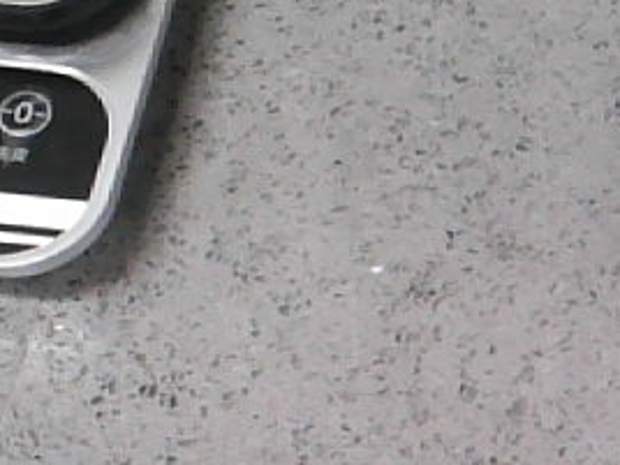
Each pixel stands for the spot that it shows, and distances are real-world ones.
<question>For the log: distance between the point at x=341, y=394 and the point at x=84, y=396? Roughly is fine.</question>
<answer>6cm.</answer>
<question>depth of the point at x=274, y=274
Roughly is fine.</question>
<answer>26cm.</answer>
<question>In this image, is the point at x=463, y=290 over 20cm away from the camera? (yes/no)</question>
<answer>Yes.</answer>
<question>What's the camera depth reading for the point at x=561, y=292? Roughly is fine.</question>
<answer>26cm.</answer>
<question>How far away from the viewer does the point at x=84, y=396 sit? Roughly is fine.</question>
<answer>25cm.</answer>
<question>Depth of the point at x=341, y=394 from the viewer? Roughly is fine.</question>
<answer>25cm.</answer>
<question>Give me the range from the camera to the point at x=454, y=417. Roughly is fine.</question>
<answer>24cm.</answer>
<question>Using depth, how far is the point at x=454, y=417 from the point at x=561, y=292? Roughly is fine.</question>
<answer>4cm.</answer>
